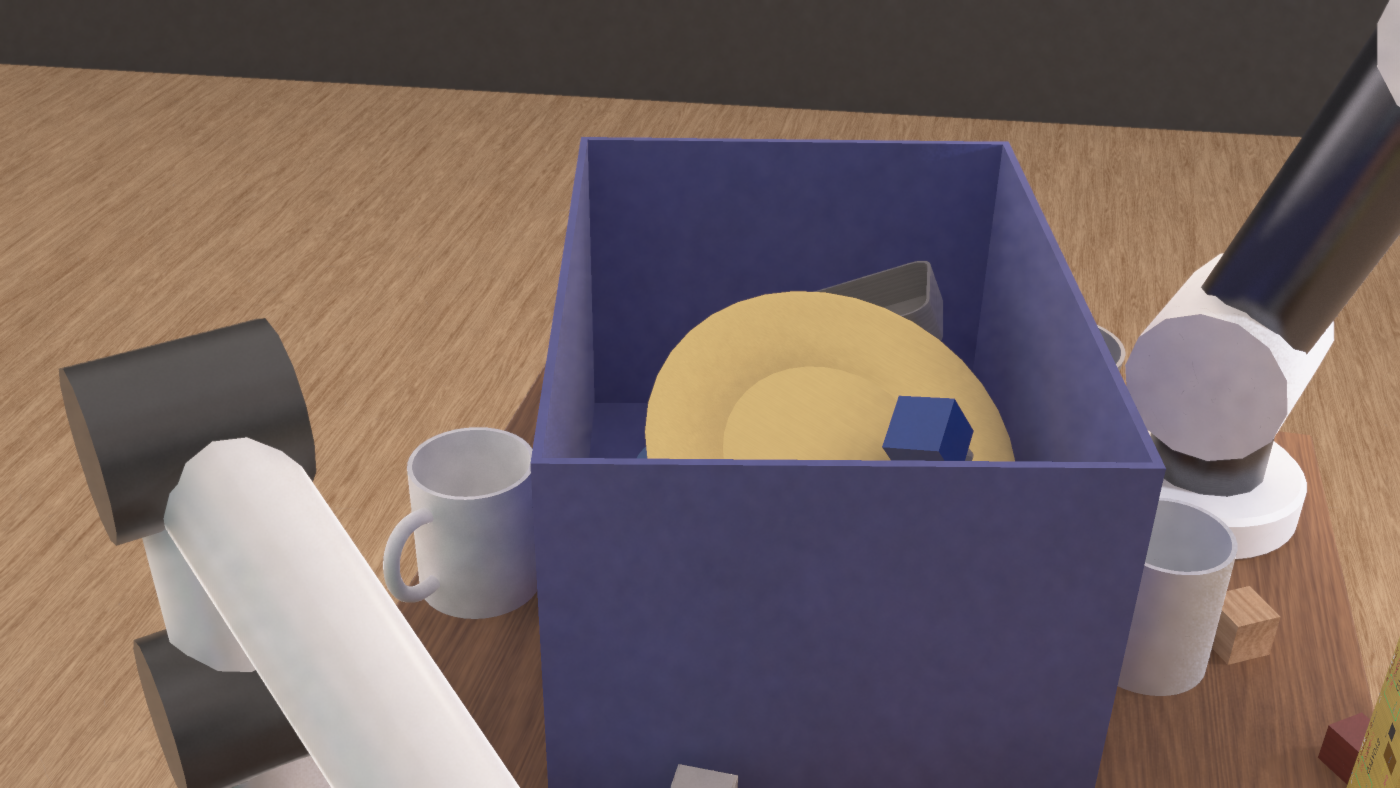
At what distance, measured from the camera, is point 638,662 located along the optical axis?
2.493ft

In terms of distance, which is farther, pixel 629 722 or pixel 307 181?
pixel 307 181

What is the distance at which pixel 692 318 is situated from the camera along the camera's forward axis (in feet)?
3.623

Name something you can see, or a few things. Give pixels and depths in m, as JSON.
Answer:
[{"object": "block", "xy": [927, 430], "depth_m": 0.839}]

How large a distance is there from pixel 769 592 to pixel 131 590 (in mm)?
1380

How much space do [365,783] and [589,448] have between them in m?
0.569

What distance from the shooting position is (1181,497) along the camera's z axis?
99.4 cm

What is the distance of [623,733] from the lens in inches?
30.96

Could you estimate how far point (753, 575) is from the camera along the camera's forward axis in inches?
28.74

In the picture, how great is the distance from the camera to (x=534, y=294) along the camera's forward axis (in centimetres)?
256.8

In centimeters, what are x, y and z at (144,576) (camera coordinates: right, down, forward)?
(-71.6, 23.5, 190.3)

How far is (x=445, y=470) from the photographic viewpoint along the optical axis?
95.4 centimetres

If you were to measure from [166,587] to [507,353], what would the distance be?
1.817 meters

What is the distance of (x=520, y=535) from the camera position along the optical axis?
3.003ft

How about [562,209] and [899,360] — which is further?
[562,209]

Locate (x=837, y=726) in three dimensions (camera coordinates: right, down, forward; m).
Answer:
(0.073, 0.177, 0.785)

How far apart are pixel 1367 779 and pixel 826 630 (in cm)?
27.5

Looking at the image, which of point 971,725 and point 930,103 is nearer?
point 971,725
